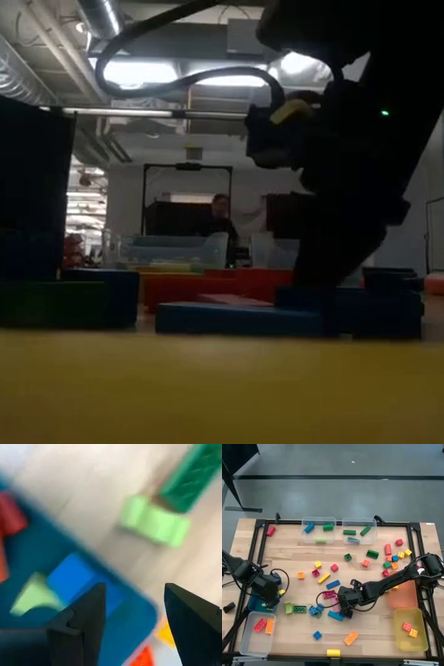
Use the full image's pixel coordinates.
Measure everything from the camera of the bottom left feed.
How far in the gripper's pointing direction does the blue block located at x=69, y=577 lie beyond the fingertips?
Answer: 3.3 cm.
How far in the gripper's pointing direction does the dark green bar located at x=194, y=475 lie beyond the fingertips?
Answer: 10.6 cm.
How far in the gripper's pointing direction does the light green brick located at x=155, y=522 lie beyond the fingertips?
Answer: 10.0 cm.
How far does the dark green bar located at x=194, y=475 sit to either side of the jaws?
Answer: Right 6.7 cm.
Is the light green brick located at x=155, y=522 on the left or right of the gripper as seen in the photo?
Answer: Right.
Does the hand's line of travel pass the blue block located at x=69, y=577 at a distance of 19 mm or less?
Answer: No.
